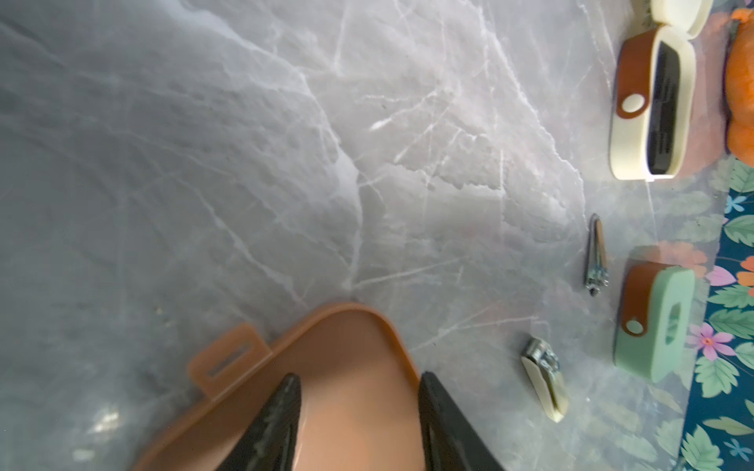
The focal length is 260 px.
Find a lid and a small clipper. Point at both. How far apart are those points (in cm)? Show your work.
Lid: pixel (674, 17), depth ~ 20.2 cm
Small clipper: pixel (538, 357), depth ~ 17.6 cm
Difference in the image plane ~ 26.4 cm
Depth difference = 20.2 - 17.6 = 2.6 cm
Total distance = sqrt(difference in the image plane**2 + depth difference**2) = sqrt(26.4**2 + 2.6**2) = 26.5 cm
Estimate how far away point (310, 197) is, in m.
0.099
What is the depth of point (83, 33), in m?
0.067
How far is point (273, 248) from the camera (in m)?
0.095
